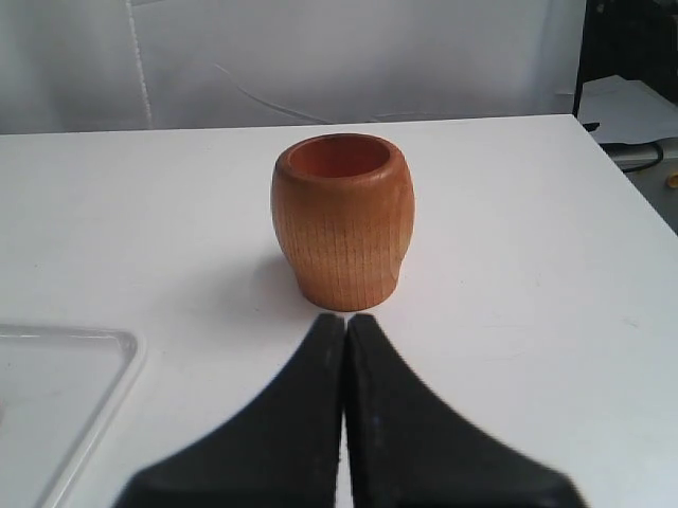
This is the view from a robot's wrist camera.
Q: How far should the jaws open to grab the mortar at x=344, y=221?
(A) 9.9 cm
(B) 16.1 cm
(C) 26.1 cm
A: A
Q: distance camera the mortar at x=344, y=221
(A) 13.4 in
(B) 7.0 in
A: A
